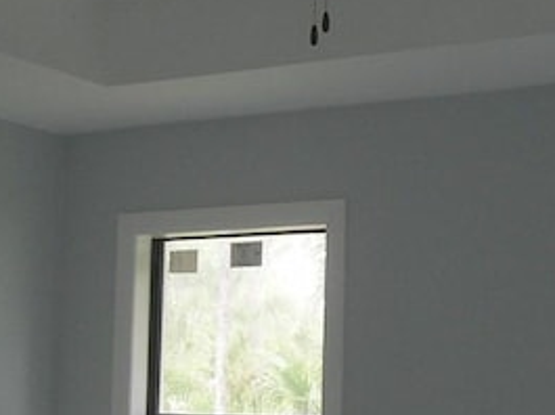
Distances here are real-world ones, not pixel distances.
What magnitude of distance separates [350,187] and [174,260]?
2.91 feet

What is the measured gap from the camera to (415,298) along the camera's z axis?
4331 millimetres

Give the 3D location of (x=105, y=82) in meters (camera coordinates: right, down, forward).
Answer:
(-0.58, -0.42, 4.40)

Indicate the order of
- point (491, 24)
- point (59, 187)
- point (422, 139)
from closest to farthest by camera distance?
point (491, 24)
point (422, 139)
point (59, 187)

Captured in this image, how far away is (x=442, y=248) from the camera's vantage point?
4302 mm

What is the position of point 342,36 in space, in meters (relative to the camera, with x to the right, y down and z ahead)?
(0.20, -0.53, 3.96)

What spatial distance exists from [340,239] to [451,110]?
0.61 m

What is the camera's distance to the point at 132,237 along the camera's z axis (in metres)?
5.04

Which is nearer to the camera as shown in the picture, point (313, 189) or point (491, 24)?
point (491, 24)

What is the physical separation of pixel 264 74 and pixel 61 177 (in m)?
1.37

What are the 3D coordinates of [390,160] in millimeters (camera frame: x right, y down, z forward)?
(402, -168, 4465)

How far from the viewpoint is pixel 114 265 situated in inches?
200

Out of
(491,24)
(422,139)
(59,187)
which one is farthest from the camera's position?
(59,187)

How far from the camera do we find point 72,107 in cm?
474

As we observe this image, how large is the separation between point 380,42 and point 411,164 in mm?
648

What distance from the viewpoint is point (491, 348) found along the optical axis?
164 inches

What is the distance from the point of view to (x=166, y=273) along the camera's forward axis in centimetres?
508

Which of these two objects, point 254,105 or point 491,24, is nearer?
point 491,24

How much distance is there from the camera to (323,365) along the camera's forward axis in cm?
449

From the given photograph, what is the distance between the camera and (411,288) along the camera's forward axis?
4346mm

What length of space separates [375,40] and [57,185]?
1.82 meters

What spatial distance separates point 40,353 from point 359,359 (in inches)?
54.5
